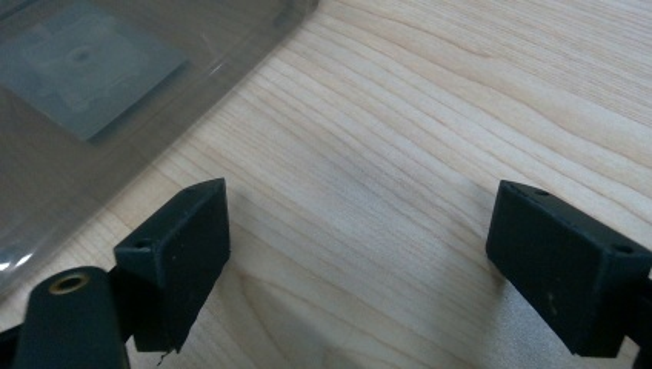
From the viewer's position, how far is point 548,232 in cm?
7.0

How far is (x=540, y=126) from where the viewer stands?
0.403 ft

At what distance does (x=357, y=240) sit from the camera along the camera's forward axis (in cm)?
10.3

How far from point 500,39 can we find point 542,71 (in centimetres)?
2.3

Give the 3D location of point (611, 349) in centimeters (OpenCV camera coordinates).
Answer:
(5.3, 3.1, 6.2)

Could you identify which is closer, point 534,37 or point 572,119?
point 572,119

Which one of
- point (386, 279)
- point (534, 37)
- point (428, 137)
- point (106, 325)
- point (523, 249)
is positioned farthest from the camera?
point (534, 37)

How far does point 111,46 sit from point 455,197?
0.15 m

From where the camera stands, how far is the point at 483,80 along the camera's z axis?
13.4 cm

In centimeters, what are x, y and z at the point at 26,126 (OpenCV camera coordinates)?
(-11.2, -2.1, 12.4)

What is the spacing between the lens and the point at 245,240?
0.339ft

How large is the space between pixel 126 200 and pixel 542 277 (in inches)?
4.71

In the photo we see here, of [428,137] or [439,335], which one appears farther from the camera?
[428,137]

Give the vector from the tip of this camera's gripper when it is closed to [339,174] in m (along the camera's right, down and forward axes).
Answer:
(-0.004, -0.010, 0.002)

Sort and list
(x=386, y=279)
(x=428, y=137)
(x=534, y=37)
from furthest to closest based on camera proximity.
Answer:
(x=534, y=37) > (x=428, y=137) > (x=386, y=279)

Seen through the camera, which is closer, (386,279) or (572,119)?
(386,279)

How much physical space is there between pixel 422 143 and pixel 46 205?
0.13 m

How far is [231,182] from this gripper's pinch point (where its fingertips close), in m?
0.04

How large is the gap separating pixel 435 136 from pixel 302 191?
0.05 m

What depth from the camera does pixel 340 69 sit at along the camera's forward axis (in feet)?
0.45

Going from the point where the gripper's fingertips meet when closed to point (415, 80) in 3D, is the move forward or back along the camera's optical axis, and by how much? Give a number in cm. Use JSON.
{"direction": "forward", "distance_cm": 2.1}

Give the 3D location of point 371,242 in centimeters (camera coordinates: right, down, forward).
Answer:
(1.4, 1.8, 10.3)

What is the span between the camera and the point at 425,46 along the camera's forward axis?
0.14m

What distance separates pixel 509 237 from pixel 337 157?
0.06 m

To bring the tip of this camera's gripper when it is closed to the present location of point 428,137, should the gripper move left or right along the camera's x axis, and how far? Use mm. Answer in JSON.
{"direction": "right", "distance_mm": 28}

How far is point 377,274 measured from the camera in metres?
0.10

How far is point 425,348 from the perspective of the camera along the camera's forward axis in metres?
0.09
